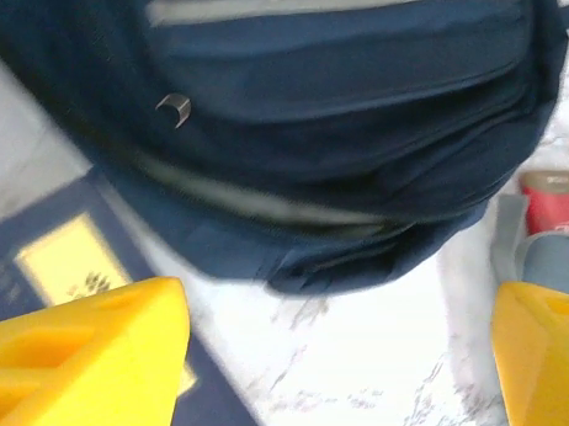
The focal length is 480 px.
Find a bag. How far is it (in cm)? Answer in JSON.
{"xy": [338, 47], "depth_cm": 23.8}
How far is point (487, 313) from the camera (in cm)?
33.7
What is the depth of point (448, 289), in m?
0.326
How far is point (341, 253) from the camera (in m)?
0.230
